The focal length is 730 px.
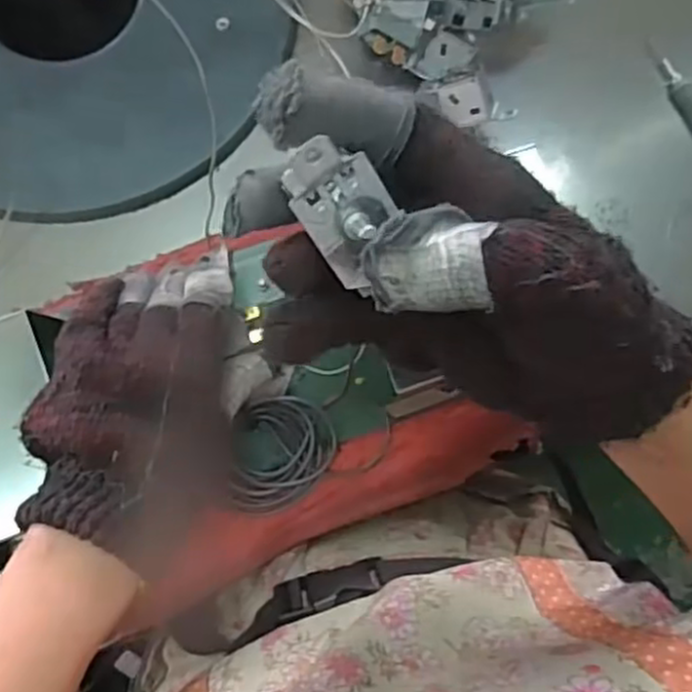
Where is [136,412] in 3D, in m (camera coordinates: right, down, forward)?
(-0.095, 0.030, 0.340)

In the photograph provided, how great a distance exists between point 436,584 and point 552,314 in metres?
0.159

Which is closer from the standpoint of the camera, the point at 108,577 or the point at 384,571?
the point at 108,577

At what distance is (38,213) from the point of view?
47.8cm

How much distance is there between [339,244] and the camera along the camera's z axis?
244 millimetres

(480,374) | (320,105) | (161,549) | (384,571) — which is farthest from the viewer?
(161,549)

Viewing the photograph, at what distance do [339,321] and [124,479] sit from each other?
141 mm

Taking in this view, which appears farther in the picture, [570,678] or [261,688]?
[261,688]

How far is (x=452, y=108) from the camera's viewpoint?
469 mm

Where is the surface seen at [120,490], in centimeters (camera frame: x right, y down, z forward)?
(-10.1, 6.4, 33.4)

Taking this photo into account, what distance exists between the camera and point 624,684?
24.0 centimetres

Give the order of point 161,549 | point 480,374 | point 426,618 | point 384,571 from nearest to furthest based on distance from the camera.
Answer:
point 480,374
point 426,618
point 384,571
point 161,549

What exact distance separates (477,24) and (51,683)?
416 mm

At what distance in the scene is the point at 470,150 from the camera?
0.801 feet

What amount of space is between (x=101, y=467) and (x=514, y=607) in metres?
0.196

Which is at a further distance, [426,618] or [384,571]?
[384,571]

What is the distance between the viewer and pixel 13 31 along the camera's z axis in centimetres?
49.8

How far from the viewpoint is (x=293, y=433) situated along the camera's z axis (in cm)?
46.8

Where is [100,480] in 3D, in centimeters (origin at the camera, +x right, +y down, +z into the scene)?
(-11.0, 6.0, 33.6)

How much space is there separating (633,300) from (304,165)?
114 millimetres

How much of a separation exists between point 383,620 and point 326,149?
198 mm

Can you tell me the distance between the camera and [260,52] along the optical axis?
0.494 metres

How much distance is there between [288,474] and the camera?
0.464 metres
